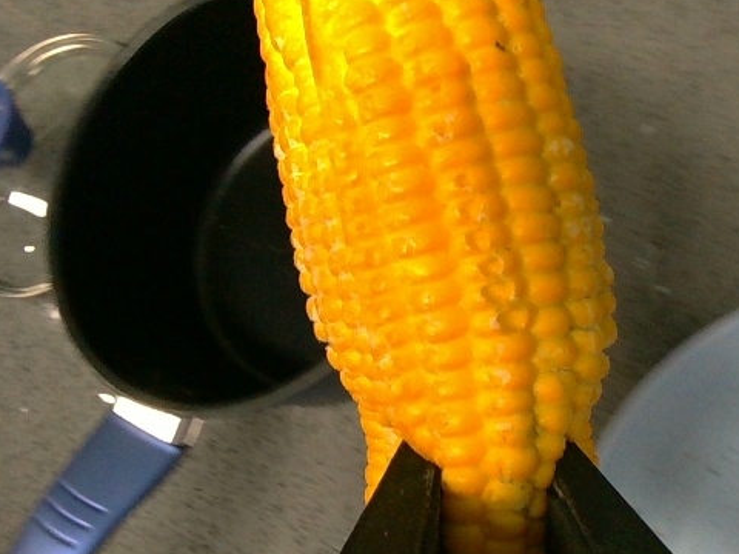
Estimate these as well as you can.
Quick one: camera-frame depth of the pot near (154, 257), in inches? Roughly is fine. 12
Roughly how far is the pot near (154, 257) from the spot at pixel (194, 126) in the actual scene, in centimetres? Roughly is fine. 7
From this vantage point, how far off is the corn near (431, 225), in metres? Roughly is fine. 0.08
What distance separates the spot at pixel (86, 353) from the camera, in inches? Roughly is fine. 9
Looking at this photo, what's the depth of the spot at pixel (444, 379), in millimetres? 80
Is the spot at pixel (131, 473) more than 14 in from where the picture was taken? nope
